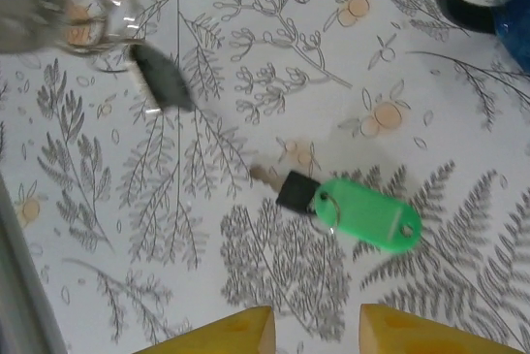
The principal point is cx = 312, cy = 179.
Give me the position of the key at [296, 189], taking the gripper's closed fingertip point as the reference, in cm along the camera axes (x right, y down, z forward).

(-0.9, -3.1, 8.1)

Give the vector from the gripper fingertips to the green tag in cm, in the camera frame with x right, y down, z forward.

(1.5, -2.3, 7.4)

